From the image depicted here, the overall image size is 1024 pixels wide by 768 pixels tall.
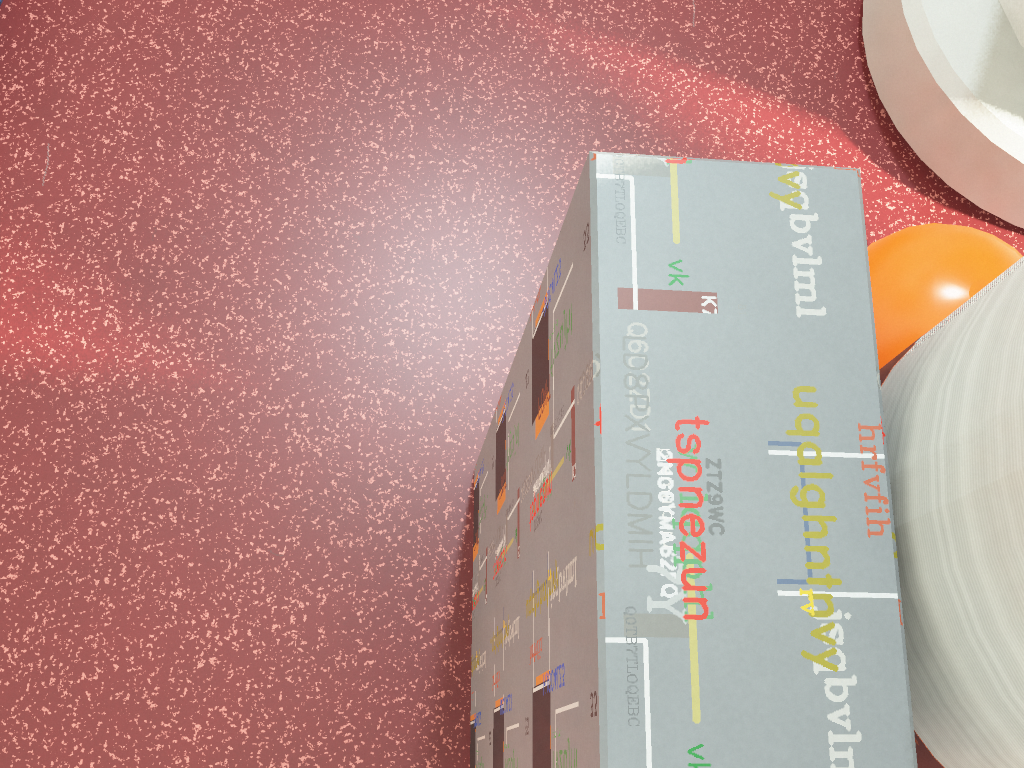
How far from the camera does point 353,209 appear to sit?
0.350 meters

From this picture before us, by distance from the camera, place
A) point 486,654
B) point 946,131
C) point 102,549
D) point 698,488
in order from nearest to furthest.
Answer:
point 698,488
point 486,654
point 102,549
point 946,131

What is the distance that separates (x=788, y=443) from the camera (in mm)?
152

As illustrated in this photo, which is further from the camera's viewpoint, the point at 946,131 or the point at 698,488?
the point at 946,131

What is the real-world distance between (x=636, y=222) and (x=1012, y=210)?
24.7 centimetres

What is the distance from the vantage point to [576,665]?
0.513ft

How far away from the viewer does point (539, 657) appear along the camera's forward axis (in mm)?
190

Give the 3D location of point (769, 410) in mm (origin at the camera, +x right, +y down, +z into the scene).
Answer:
(33, 3, 154)

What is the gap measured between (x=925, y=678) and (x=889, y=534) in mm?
21

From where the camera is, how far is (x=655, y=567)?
0.145 meters

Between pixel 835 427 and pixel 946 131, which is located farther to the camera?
pixel 946 131

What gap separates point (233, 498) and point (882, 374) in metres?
0.190

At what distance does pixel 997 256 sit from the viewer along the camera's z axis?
0.308 meters

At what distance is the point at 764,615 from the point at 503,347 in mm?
203

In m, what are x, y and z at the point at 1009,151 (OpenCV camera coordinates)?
(0.143, -0.067, 0.345)

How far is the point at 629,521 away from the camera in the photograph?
14.7cm

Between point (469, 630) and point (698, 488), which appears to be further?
point (469, 630)

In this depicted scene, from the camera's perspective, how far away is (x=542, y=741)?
0.601 ft

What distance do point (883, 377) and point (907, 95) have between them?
211 millimetres

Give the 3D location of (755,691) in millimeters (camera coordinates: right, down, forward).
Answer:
(29, 36, 142)

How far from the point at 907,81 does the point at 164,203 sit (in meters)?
0.223

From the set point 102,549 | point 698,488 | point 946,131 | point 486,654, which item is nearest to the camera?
point 698,488

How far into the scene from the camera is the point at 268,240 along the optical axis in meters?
0.343
